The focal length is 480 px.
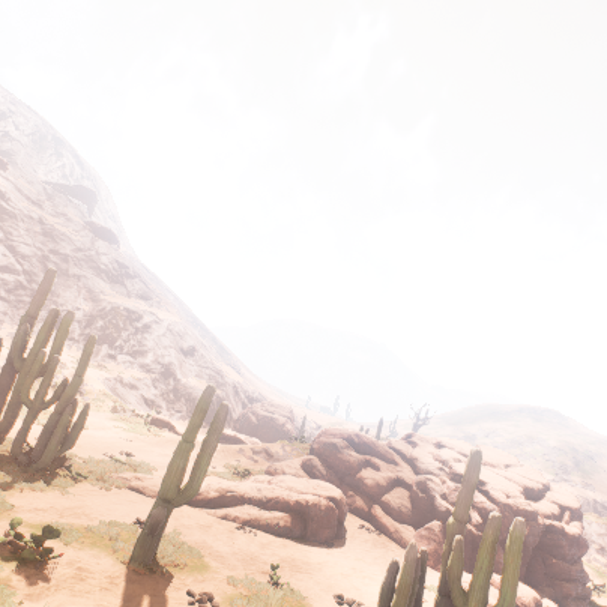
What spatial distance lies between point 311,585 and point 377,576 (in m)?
3.31

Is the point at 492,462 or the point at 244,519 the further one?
the point at 492,462

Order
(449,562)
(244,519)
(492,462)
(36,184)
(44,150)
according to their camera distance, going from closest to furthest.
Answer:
(449,562) < (244,519) < (492,462) < (36,184) < (44,150)

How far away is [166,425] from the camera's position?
27529 millimetres

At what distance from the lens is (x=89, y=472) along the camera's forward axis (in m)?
14.5

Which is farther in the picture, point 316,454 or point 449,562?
point 316,454

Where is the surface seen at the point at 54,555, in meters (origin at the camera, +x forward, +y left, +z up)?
(7.50, 3.89, -3.97)

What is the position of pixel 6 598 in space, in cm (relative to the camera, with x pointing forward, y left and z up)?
(627, 388, -389)

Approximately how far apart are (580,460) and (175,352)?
55978mm

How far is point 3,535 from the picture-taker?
8203mm

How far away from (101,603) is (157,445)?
16.6 meters

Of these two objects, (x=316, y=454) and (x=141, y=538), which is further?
(x=316, y=454)

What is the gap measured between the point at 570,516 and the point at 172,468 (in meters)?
18.1

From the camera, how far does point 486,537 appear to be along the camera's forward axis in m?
7.00

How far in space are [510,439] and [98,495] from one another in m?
69.8

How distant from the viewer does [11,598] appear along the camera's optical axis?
20.6 ft

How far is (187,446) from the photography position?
30.4ft

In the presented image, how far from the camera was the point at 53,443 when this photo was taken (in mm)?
12826

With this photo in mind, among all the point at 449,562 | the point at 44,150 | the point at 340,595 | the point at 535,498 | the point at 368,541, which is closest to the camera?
the point at 449,562

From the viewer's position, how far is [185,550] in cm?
1020

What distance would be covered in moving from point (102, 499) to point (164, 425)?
1567cm

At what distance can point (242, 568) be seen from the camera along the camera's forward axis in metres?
10.4

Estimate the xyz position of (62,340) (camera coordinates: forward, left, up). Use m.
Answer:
(15.26, 7.55, -1.21)
